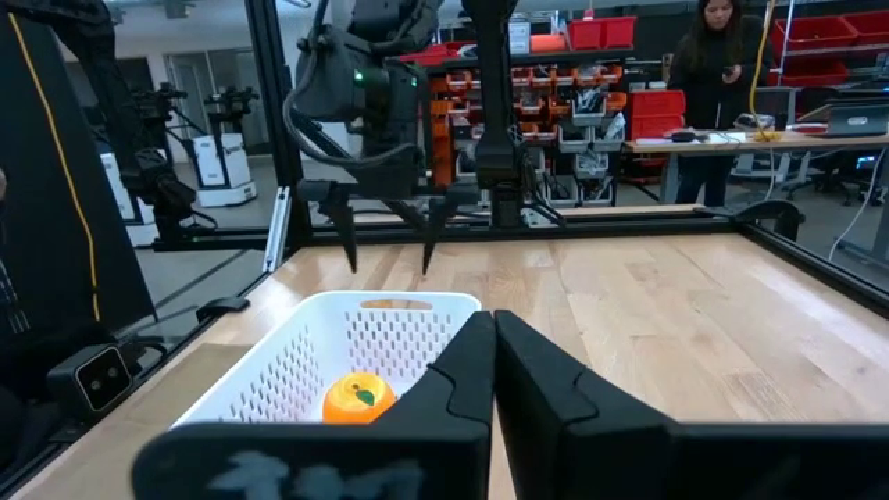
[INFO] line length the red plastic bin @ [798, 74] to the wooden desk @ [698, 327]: 422 centimeters
